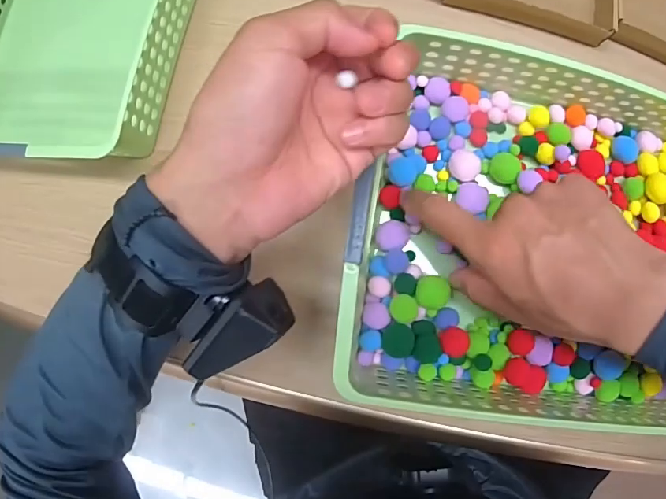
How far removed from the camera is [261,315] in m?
0.228

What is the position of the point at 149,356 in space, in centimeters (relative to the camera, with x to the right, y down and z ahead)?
(-9.8, 5.5, 24.0)

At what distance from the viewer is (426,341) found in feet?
1.160

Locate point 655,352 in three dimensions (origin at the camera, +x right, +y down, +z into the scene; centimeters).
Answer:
(17.1, 5.1, 21.2)

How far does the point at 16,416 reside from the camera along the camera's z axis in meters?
0.241

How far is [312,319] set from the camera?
1.276 ft

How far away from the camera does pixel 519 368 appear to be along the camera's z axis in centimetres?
33.4

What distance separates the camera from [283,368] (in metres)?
0.395

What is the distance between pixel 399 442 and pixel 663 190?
1.184 feet

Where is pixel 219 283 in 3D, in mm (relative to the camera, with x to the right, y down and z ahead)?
(-52, 15, 219)

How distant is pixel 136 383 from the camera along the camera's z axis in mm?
243

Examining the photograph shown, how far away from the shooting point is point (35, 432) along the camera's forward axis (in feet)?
0.786

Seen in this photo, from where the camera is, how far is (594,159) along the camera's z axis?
1.166 feet
